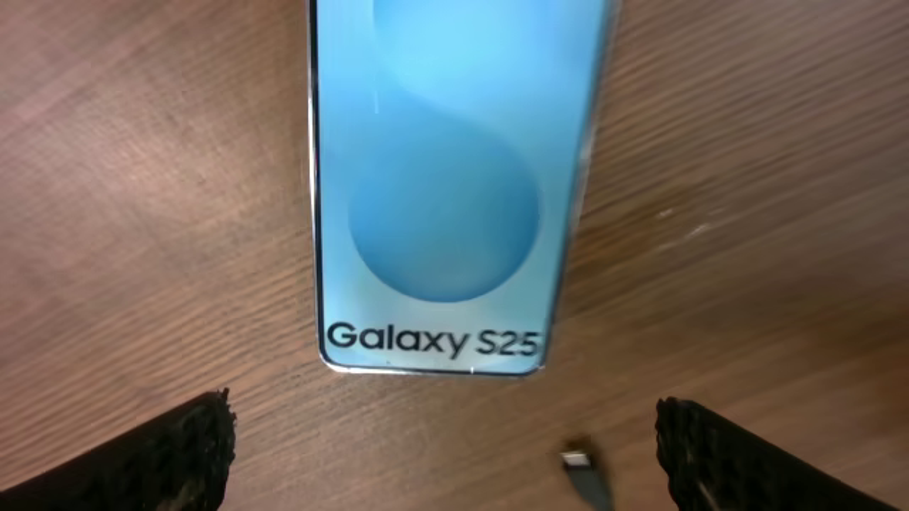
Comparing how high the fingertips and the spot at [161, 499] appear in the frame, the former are higher.
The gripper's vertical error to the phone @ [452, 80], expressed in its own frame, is 6.2cm up.
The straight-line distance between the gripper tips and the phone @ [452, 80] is 7.7cm.
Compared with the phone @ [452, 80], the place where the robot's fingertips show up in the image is lower.
